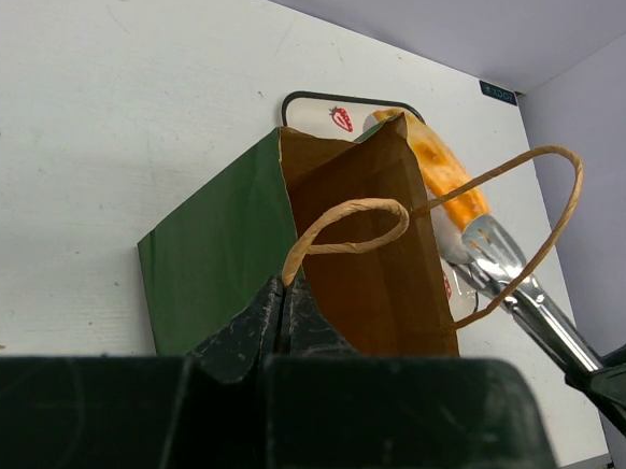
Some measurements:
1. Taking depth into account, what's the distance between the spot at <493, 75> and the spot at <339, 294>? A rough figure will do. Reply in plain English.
About 729 mm.
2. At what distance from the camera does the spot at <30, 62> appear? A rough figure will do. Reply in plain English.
It's roughly 430 mm from the lens.
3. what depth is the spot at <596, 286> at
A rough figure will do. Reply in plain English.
About 778 mm from the camera.
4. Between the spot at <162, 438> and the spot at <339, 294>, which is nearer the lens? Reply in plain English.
The spot at <162, 438> is closer.
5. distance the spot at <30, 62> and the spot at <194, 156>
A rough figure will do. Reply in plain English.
roughly 188 mm
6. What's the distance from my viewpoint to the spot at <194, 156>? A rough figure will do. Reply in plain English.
About 491 mm from the camera.
